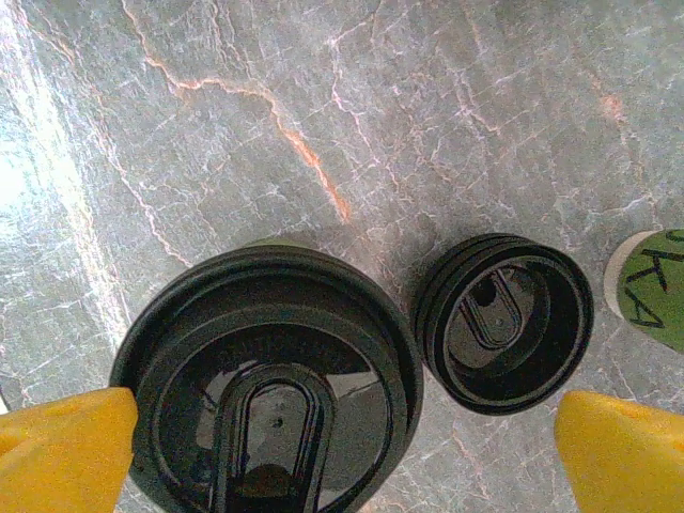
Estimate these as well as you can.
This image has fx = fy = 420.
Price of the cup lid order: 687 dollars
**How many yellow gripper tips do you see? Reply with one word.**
Two

**What's the distance to the point @ [650, 291] from the camera position, in centimetres? Reply in plain English.**
The point @ [650, 291] lies at roughly 22.5 centimeters from the camera.

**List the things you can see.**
A large black lid, a stack of small black lids, a green lettered object, and two yellow gripper tips.

**Out of pixel [28, 486] and pixel [282, 201], which is closer in? Reply in plain English.**
Weighing pixel [28, 486] against pixel [282, 201] for camera distance, the nearer is pixel [28, 486].

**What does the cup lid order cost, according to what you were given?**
687 dollars

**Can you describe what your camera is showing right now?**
I'm looking down at a grey marble-patterned surface with a large black lid, a smaller stack of black lids, and a green object with dark letters at the right edge, with my yellow gripper tips in view.

